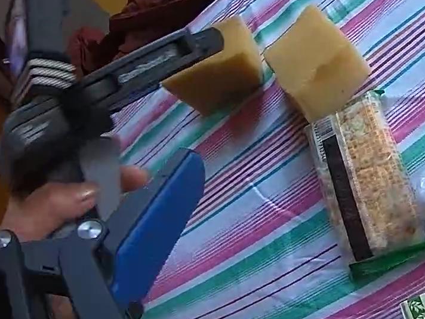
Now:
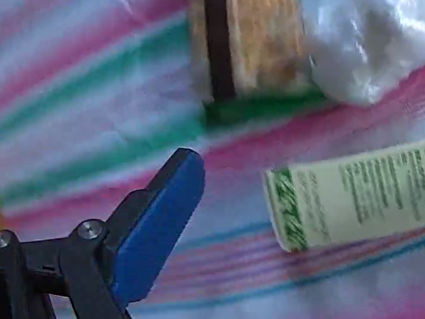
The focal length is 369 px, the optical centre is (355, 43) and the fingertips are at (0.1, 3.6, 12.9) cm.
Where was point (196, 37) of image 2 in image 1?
[334, 219]
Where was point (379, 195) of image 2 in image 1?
out of view
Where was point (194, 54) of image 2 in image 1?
[335, 232]
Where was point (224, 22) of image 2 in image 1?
[353, 204]
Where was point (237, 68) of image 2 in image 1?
[369, 235]
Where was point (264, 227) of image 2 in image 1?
out of view
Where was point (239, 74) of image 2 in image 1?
[372, 239]
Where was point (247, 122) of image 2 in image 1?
[385, 273]
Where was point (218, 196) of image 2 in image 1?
out of view
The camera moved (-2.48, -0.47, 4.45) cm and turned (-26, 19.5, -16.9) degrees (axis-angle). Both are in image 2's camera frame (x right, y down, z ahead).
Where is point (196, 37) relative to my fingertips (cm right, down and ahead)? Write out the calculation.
Match in image 1: (334, 219)
Lens distortion: too large to triangulate
Depth by eye: about 14.9 cm
Right of the camera: about -6.9 cm
Down from the camera: about -0.3 cm
From the fingertips = (right, down, depth) - fingertips = (-6.9, -0.3, 14.9) - (0.1, 3.6, 12.9) = (-7.0, -3.9, 2.0) cm
Between the fingers? no
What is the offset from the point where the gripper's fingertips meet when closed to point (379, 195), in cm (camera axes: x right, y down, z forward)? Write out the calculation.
Match in image 1: out of view, so can't triangulate
Depth by eye: about 11.7 cm
Right of the camera: about 0.8 cm
Down from the camera: about 5.1 cm
From the fingertips = (right, down, depth) - fingertips = (0.8, 5.1, 11.7) - (0.1, 3.6, 12.9) = (0.7, 1.5, -1.2) cm
Between the fingers? maybe
